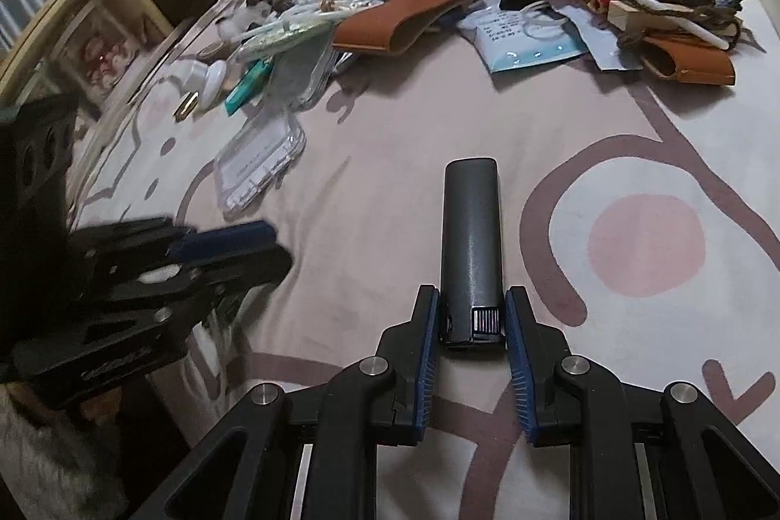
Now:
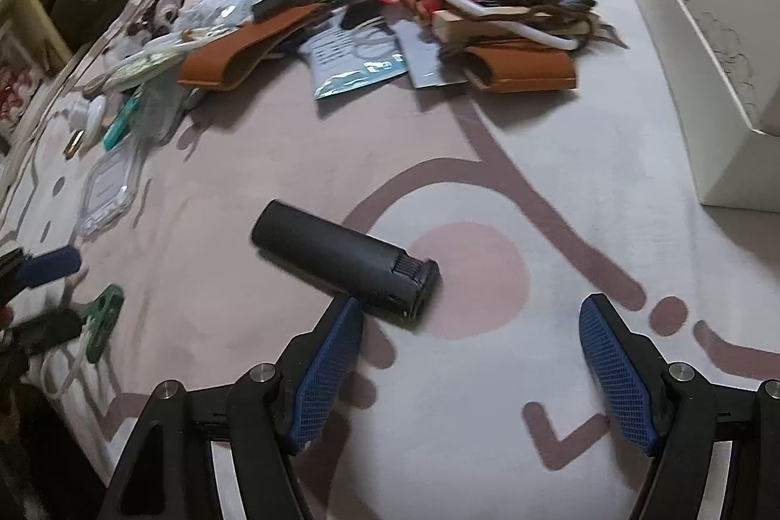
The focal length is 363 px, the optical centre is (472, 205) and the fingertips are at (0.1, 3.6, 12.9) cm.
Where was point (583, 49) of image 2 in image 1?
[732, 50]
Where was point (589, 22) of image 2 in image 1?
[737, 25]
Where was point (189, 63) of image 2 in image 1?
[344, 29]
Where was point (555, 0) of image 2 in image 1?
[712, 3]
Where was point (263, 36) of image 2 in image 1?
[423, 9]
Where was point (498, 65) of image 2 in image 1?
[677, 57]
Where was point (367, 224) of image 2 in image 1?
[561, 189]
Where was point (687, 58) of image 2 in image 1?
out of view
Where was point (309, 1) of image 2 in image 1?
out of view
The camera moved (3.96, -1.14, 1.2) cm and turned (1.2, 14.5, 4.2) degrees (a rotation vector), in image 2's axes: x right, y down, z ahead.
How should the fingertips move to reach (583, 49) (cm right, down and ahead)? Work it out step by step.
Same point in image 1: (732, 50)
Lens distortion: too large to triangulate
Depth by eye ≈ 18.2 cm
Right of the camera ≈ 6.2 cm
Down from the camera ≈ -8.7 cm
Offset = (right, down, depth) - fingertips = (6.2, -8.7, 18.2) - (0.1, 3.6, 12.9) = (6.1, -12.3, 5.3) cm
If I closed now, would that point be between the fingertips? no
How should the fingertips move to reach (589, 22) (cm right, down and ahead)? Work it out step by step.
Same point in image 1: (737, 25)
Lens distortion: too large to triangulate
Depth by eye ≈ 17.3 cm
Right of the camera ≈ 6.4 cm
Down from the camera ≈ -10.0 cm
Offset = (right, down, depth) - fingertips = (6.4, -10.0, 17.3) - (0.1, 3.6, 12.9) = (6.3, -13.6, 4.4) cm
If I closed now, would that point be between the fingertips? no
